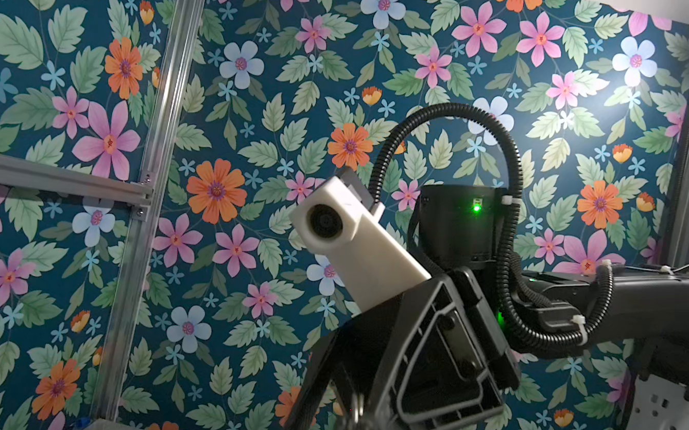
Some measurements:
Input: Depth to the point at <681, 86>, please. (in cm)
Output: 64.1 centimetres.
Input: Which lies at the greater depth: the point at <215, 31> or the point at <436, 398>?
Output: The point at <215, 31>.
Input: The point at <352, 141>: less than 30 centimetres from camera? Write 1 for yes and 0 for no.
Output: 0
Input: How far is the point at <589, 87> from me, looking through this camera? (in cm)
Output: 65.2 centimetres.
